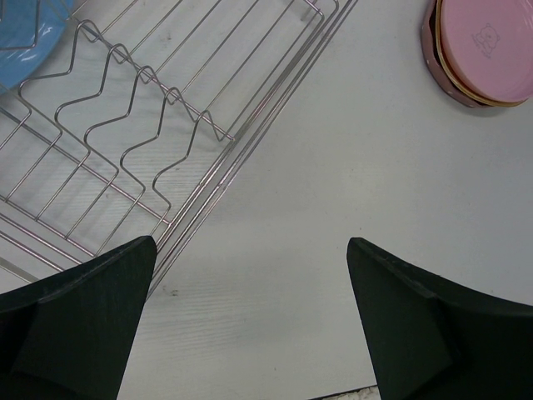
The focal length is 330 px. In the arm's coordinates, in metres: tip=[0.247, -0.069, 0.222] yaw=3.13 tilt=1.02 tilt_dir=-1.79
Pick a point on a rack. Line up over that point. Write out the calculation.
Rack: pixel (132, 154)
Spot straight below the gripper: (198, 239)
Error right in the image: about -0.068 m
Error up in the image: about 0.085 m
Image right, in the arm's axes = (cos(yaw), sin(yaw)) = (cos(3.13), sin(3.13)) = (-1.000, 0.012)
Image up, in the arm's axes = (-sin(yaw), cos(yaw)) = (-0.012, -1.000)
Move = error right * image right + error up * image up = -0.068 * (-1.000, 0.012) + 0.085 * (-0.012, -1.000) = (0.067, -0.086) m
New position = tip + move = (0.247, -0.069) + (0.067, -0.086) = (0.314, -0.155) m
Length of the move = sqrt(0.067^2 + (-0.086)^2) = 0.109 m
Lined up already (within 0.02 m)? 0.109 >= 0.02, so no
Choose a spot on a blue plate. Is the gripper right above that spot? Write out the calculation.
Blue plate: pixel (17, 24)
Spot straight below the gripper: (198, 239)
Error right in the image: about -0.166 m
Error up in the image: about 0.191 m
Image right, in the arm's axes = (cos(yaw), sin(yaw)) = (cos(3.13), sin(3.13)) = (-1.000, 0.012)
Image up, in the arm's axes = (-sin(yaw), cos(yaw)) = (-0.012, -1.000)
Move = error right * image right + error up * image up = -0.166 * (-1.000, 0.012) + 0.191 * (-0.012, -1.000) = (0.164, -0.193) m
New position = tip + move = (0.247, -0.069) + (0.164, -0.193) = (0.411, -0.262) m
Length of the move = sqrt(0.164^2 + (-0.193)^2) = 0.253 m
Lined up (within 0.02 m)? 0.253 >= 0.02, so no
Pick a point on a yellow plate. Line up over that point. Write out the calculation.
Yellow plate: pixel (455, 81)
Spot straight below the gripper: (198, 239)
Error right in the image: about 0.321 m
Error up in the image: about 0.204 m
Image right, in the arm's axes = (cos(yaw), sin(yaw)) = (cos(3.13), sin(3.13)) = (-1.000, 0.012)
Image up, in the arm's axes = (-sin(yaw), cos(yaw)) = (-0.012, -1.000)
Move = error right * image right + error up * image up = 0.321 * (-1.000, 0.012) + 0.204 * (-0.012, -1.000) = (-0.323, -0.200) m
New position = tip + move = (0.247, -0.069) + (-0.323, -0.200) = (-0.076, -0.269) m
Length of the move = sqrt((-0.323)^2 + (-0.200)^2) = 0.380 m
Lined up already (within 0.02 m)? 0.380 >= 0.02, so no
